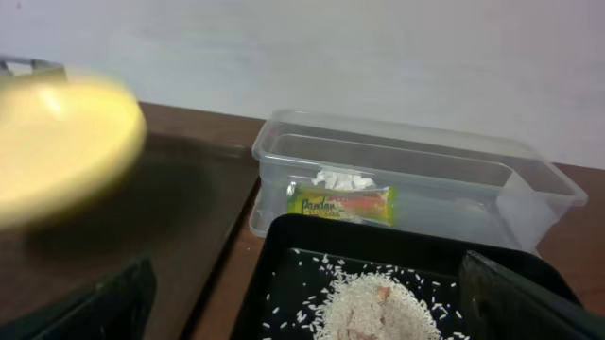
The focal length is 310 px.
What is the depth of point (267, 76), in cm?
58.1
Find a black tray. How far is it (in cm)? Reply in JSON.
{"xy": [371, 246], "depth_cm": 30.6}
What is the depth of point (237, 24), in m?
0.543
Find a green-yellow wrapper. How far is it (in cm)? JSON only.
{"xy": [362, 206], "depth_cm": 35.9}
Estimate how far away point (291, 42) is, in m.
0.541
